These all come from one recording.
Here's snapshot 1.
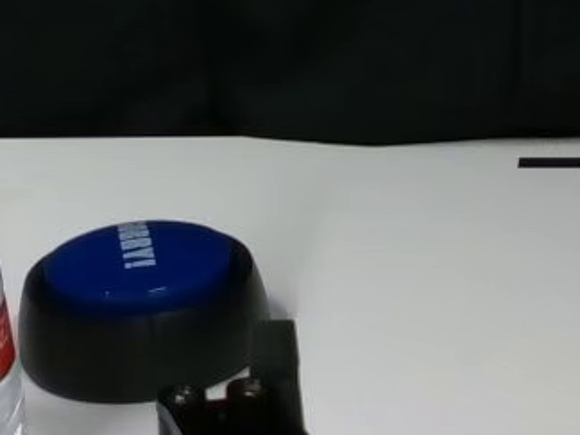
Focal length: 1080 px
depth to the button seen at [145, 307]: 34.0 centimeters
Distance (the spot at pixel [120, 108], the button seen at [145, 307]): 31.0 centimeters
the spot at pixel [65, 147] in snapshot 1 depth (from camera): 61.6 centimeters
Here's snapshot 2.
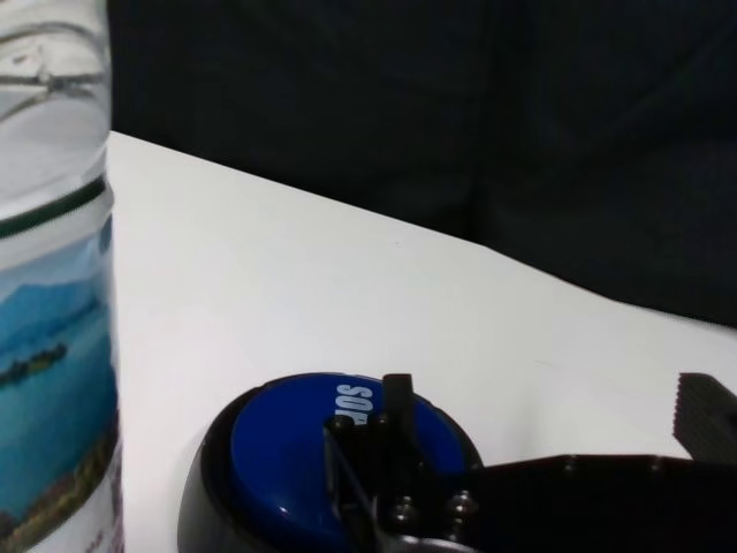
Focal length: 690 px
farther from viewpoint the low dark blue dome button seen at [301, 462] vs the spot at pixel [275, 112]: The spot at pixel [275, 112]
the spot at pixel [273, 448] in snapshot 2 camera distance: 17.3 centimeters
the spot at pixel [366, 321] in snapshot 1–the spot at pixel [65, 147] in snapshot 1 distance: 28.5 centimeters
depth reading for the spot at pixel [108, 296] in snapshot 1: 34.3 centimeters
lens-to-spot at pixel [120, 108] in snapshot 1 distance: 63.1 centimeters
